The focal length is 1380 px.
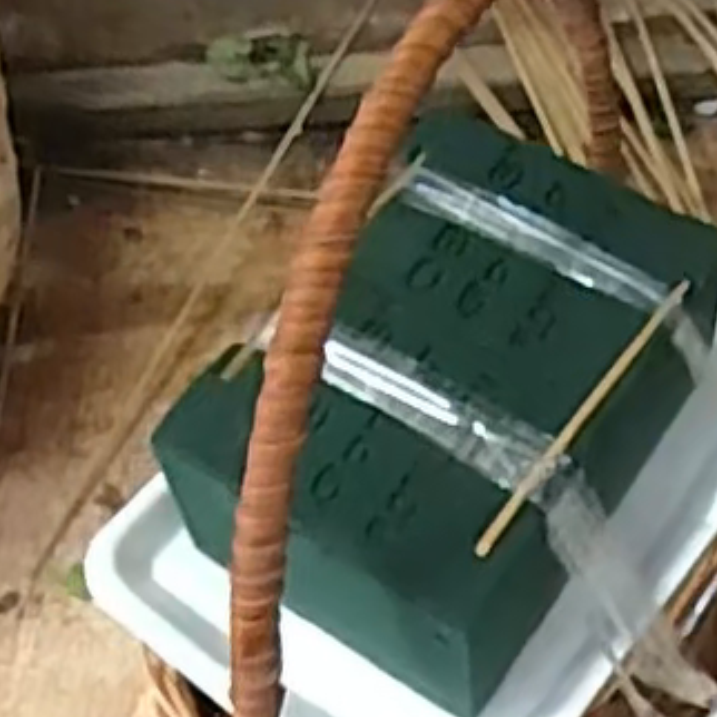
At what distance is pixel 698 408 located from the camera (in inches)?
18.71

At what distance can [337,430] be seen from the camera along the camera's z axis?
0.400m

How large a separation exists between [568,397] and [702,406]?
0.095 metres

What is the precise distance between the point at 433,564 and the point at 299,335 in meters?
0.087

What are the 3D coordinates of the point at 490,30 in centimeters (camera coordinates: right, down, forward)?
(7.3, -18.1, 75.5)

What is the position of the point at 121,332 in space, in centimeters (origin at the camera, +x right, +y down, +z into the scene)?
(-12.0, -1.3, 71.7)

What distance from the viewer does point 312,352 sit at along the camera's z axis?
1.058ft

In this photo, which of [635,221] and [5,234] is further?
[5,234]

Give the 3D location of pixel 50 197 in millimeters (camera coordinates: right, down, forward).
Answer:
(-165, -87, 759)

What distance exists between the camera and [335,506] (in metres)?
0.385

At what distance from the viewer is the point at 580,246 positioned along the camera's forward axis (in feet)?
1.406

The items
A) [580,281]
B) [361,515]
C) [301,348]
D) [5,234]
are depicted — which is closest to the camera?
[301,348]

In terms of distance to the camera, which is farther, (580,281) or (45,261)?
(45,261)

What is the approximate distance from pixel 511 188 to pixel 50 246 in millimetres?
371

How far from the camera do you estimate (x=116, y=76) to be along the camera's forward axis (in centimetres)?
77.2

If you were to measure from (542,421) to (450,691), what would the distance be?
0.274 feet

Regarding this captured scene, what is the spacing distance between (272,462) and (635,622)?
15.3cm

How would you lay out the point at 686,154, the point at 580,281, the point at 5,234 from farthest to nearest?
the point at 686,154 → the point at 5,234 → the point at 580,281

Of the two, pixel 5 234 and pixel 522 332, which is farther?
pixel 5 234

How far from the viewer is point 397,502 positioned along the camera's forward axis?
0.384 m

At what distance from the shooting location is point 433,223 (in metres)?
0.438

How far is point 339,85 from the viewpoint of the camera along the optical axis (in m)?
0.755

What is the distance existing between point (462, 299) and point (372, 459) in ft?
0.202
